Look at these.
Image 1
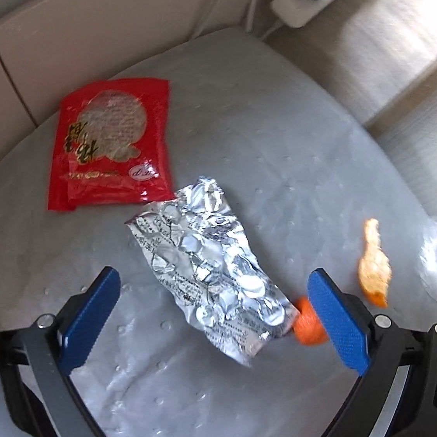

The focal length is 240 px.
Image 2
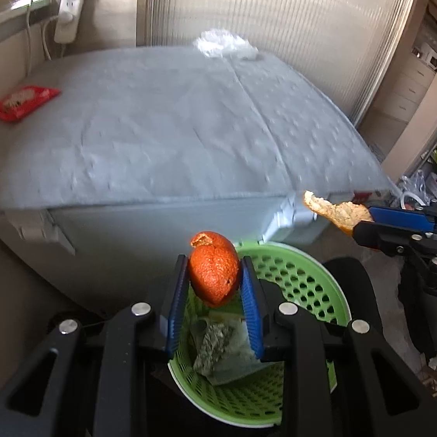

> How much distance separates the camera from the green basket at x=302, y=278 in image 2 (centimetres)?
36.9
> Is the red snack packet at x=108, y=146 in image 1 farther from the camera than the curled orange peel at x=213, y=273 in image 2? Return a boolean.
true
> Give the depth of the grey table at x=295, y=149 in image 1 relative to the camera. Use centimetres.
19.7
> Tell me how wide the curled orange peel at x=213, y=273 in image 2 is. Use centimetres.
2.5
